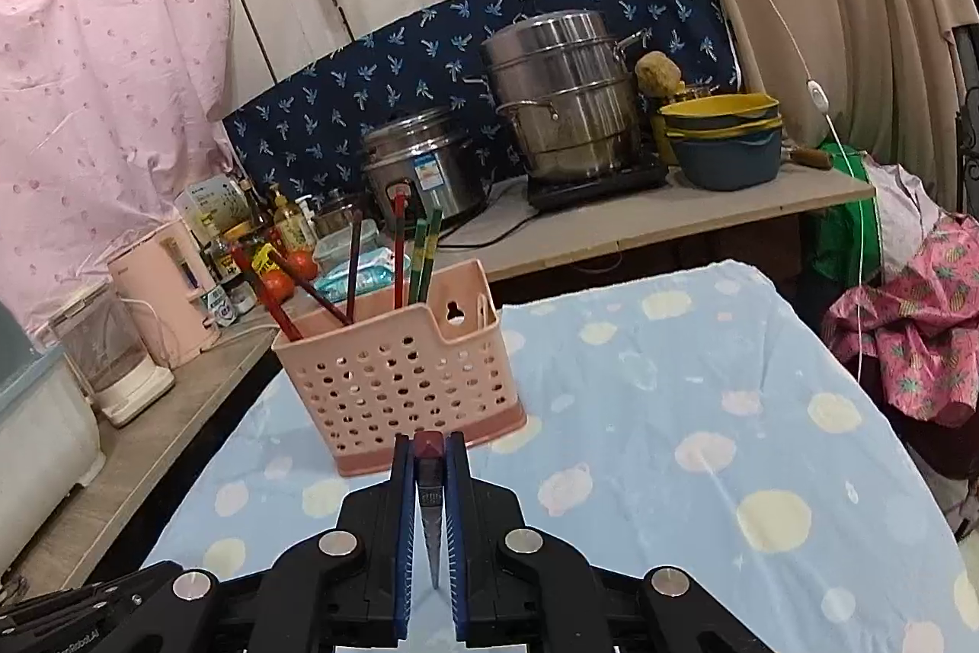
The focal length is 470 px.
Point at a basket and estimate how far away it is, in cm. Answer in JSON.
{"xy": [400, 373], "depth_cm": 38.4}
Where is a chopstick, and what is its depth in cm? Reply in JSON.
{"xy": [429, 493], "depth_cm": 11.5}
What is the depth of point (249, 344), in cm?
74.4
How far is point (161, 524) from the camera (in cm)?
48.3
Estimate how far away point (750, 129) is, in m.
0.580
